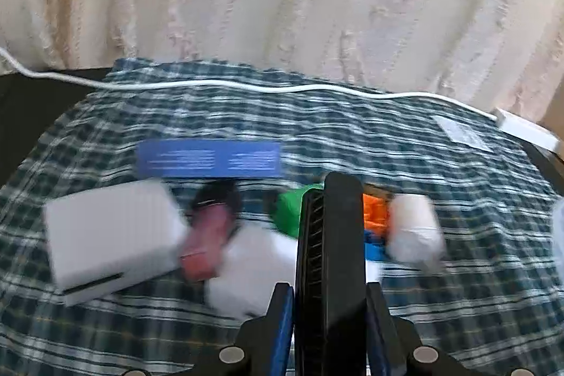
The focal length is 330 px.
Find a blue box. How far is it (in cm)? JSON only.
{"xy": [210, 160], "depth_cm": 20.5}
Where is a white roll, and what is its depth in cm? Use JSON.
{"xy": [412, 230], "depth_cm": 21.1}
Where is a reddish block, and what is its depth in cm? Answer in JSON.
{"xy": [207, 246], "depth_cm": 16.3}
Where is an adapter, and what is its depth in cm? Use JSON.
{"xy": [527, 126], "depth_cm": 52.3}
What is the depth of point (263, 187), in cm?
25.4
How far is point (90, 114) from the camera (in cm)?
27.4
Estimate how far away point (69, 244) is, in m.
0.136
